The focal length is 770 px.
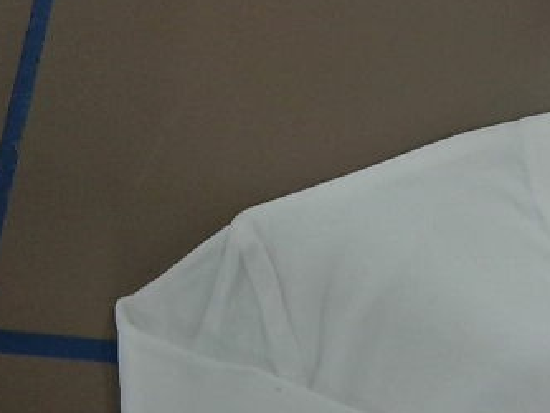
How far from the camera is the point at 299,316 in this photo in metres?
0.369

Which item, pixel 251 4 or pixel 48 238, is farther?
pixel 251 4

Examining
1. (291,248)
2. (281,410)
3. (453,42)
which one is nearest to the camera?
(281,410)

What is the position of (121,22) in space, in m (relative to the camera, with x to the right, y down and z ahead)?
(-0.081, -0.098, 0.413)

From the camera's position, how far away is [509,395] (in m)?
0.357

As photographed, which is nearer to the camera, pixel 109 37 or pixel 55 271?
pixel 55 271

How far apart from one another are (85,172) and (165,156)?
0.040 meters

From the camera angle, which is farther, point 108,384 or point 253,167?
point 253,167

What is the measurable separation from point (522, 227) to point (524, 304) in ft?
0.128

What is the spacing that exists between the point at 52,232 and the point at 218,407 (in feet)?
0.385

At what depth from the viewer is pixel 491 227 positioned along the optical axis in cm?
37.9

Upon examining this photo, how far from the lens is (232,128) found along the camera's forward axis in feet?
1.302

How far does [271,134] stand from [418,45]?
0.094 metres

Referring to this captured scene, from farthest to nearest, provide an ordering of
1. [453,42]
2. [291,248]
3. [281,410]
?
[453,42] > [291,248] > [281,410]

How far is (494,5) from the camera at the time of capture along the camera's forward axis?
1.353ft

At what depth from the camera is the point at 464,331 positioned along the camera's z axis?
366mm

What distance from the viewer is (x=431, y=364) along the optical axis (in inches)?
14.24

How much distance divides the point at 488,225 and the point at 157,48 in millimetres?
195

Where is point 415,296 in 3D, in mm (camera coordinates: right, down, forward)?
(68, 44, 371)

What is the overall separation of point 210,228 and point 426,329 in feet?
0.381

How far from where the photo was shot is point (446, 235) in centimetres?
37.9

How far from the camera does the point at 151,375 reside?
1.183 feet

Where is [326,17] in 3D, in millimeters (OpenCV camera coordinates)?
(28, -103, 412)
